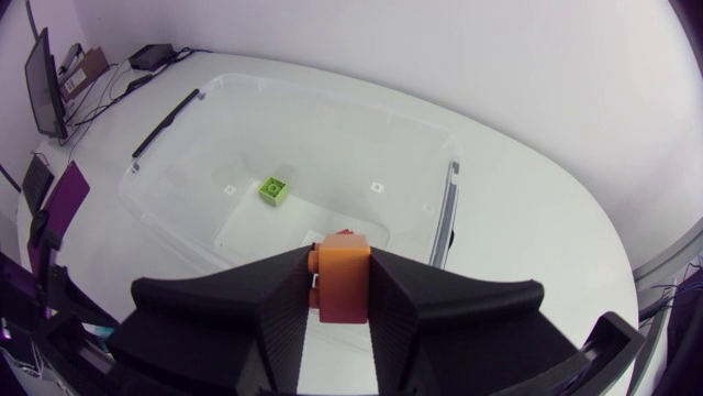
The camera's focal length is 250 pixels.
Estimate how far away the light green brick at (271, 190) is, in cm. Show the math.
Real size: about 4.2 cm
Edge pixels: (260, 183), (284, 198)
Size in pixels = sqrt((284 - 260)^2 + (198 - 183)^2) = 28 px
Depth = focal length * real size / size in pixels = 250 * 4.2 / 28 = 37.5 cm
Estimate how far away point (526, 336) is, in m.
0.032
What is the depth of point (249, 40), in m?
0.584
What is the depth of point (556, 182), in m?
0.398
